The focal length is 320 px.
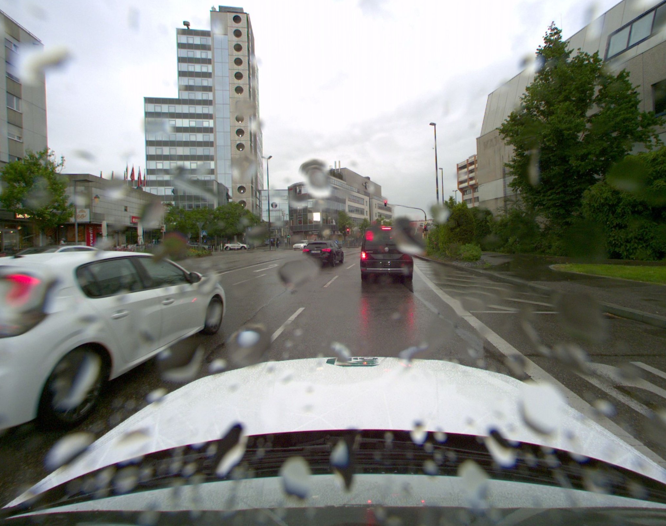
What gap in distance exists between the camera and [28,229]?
1167 inches

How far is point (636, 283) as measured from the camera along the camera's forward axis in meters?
8.50

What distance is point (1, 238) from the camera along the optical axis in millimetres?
26229

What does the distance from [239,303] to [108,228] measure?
1414 inches

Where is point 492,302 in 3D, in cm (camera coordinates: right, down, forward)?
(370, 90, 722)

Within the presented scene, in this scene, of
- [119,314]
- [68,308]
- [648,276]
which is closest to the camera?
[68,308]

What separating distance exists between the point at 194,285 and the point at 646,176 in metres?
16.0

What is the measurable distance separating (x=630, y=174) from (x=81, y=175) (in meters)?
40.6

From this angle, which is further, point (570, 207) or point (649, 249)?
point (570, 207)

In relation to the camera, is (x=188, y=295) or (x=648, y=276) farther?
(x=648, y=276)

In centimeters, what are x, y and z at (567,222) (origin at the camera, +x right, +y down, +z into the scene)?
(1338, -226, 1719)

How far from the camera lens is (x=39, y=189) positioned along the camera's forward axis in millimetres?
23695

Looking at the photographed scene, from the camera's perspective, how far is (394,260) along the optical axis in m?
10.7

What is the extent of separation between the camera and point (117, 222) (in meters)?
35.5

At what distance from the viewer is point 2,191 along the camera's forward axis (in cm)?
2658

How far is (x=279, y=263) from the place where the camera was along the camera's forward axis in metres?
19.9

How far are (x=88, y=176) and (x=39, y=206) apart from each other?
27.6 ft

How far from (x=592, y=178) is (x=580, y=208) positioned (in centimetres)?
160

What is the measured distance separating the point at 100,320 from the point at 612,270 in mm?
13900

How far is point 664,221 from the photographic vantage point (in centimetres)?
1393

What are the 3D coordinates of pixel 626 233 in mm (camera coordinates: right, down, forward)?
(13072, -1301, 13335)

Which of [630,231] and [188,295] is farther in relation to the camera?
[630,231]

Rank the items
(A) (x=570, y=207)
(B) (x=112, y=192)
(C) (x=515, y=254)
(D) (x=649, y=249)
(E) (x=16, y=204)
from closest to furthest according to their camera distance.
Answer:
(D) (x=649, y=249)
(A) (x=570, y=207)
(C) (x=515, y=254)
(E) (x=16, y=204)
(B) (x=112, y=192)
